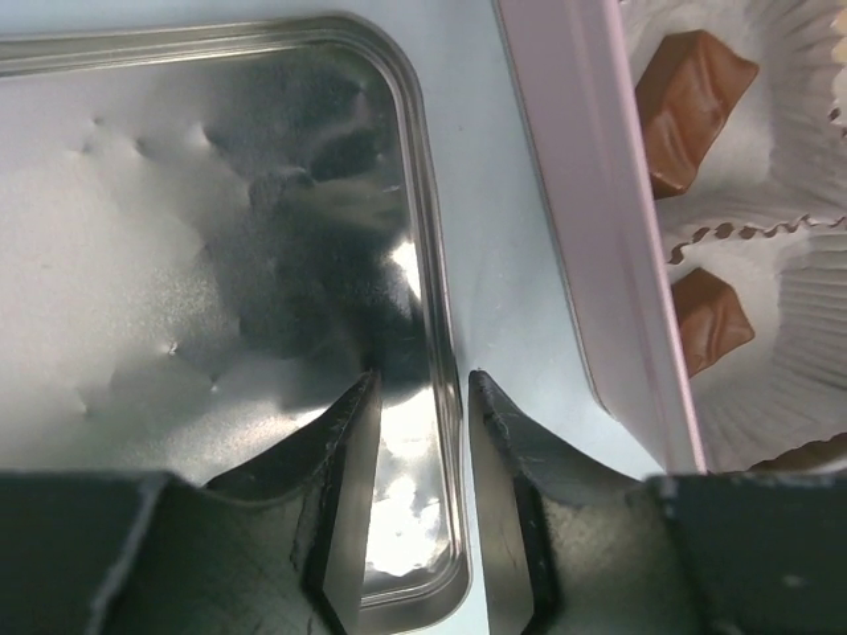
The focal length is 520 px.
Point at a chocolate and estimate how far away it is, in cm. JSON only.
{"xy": [716, 327], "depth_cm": 13.8}
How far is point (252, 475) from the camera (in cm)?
7.6
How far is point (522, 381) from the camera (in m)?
0.16
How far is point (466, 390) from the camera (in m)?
0.16
